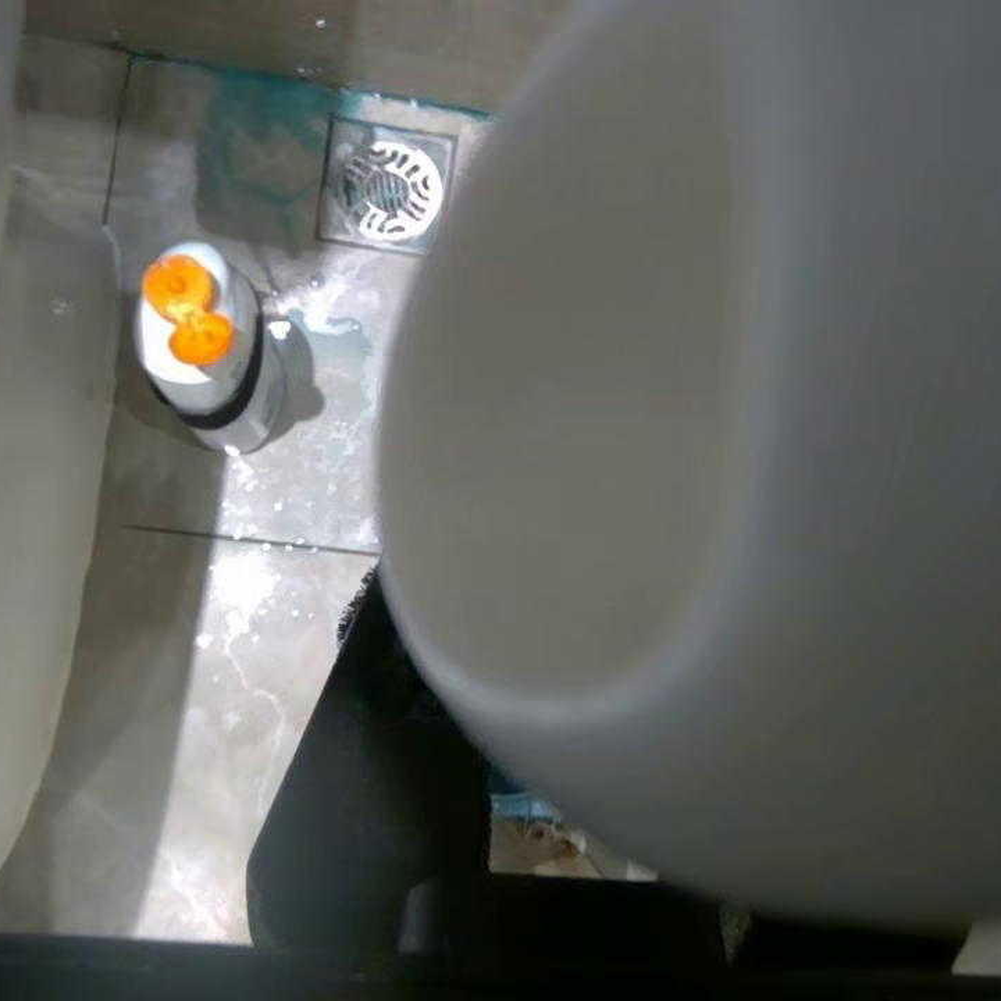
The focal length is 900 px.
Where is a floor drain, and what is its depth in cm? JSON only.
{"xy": [381, 206], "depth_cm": 73.6}
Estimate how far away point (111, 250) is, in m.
0.70
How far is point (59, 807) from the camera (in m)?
0.66
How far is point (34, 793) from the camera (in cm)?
65.3
